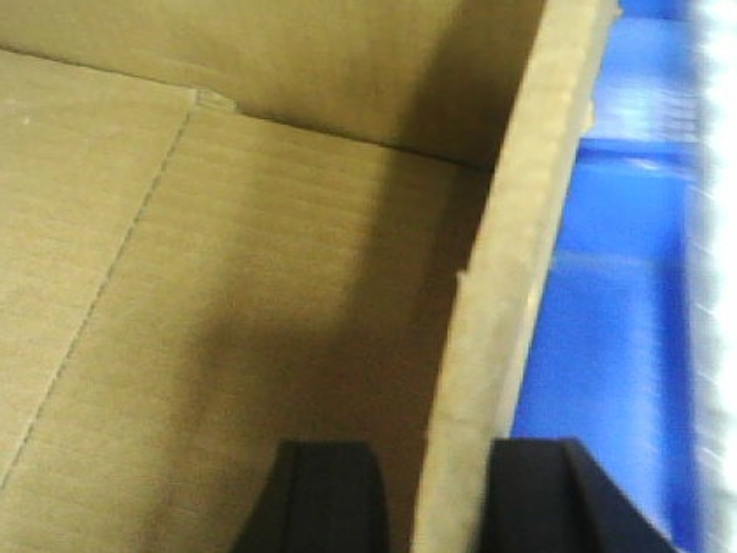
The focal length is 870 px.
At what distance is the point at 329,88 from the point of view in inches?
12.38

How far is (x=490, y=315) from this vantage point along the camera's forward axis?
0.109 metres

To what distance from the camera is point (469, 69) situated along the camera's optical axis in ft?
0.915

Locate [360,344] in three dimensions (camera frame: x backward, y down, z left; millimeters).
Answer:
(-302, 24, 3)

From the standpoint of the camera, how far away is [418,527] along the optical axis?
100 millimetres

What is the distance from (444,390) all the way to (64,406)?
0.764ft

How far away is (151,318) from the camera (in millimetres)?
317

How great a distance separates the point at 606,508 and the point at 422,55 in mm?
212

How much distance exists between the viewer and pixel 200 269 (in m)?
0.322

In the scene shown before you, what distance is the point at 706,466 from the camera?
1.095 feet

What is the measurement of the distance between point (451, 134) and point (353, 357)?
8.9 centimetres

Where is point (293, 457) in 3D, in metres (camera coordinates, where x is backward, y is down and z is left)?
(-0.106, 0.022, 0.009)

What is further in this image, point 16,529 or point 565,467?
point 16,529

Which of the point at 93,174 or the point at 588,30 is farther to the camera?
the point at 93,174

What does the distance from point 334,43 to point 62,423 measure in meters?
0.159

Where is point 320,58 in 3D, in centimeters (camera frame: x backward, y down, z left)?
(-30.0, -7.5, 1.7)

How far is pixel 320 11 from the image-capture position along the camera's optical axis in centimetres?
28.0

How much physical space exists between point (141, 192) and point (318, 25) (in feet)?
0.341

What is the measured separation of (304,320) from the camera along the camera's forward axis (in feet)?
1.017

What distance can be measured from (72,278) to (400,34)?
151 mm
